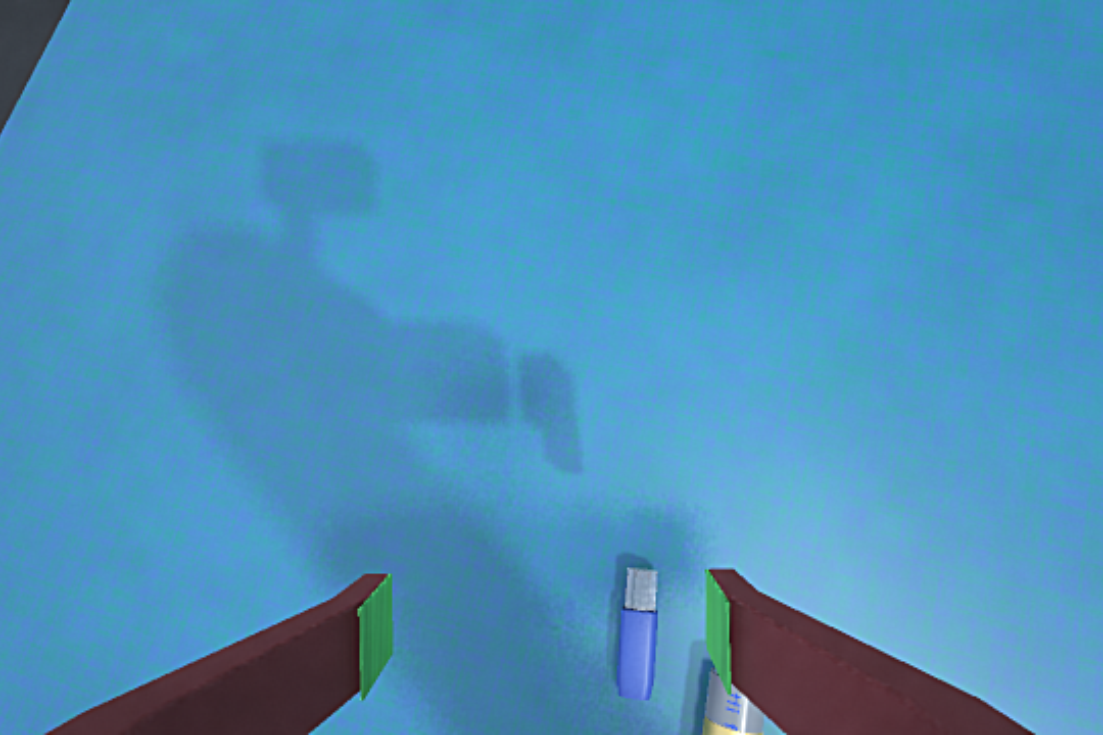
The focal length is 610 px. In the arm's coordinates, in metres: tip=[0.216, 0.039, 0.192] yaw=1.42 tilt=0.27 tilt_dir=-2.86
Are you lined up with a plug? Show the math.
Plug: pixel (638, 635)
Where the gripper would land: (588, 573)
Error right in the image: about 0.019 m
Error up in the image: about -0.021 m
Image right, in the arm's axes = (cos(yaw), sin(yaw)) = (cos(1.42), sin(1.42)) = (0.150, 0.989)
Image up, in the arm's axes = (-sin(yaw), cos(yaw)) = (-0.989, 0.150)
Move = error right * image right + error up * image up = 0.019 * (0.150, 0.989) + (-0.021) * (-0.989, 0.150) = (0.024, 0.016) m
Goal = tip + move = (0.216, 0.039) + (0.024, 0.016) = (0.240, 0.055) m
Length of the move = sqrt(0.024^2 + 0.016^2) = 0.029 m
Lined up (within 0.02 m)? 0.029 >= 0.02, so no
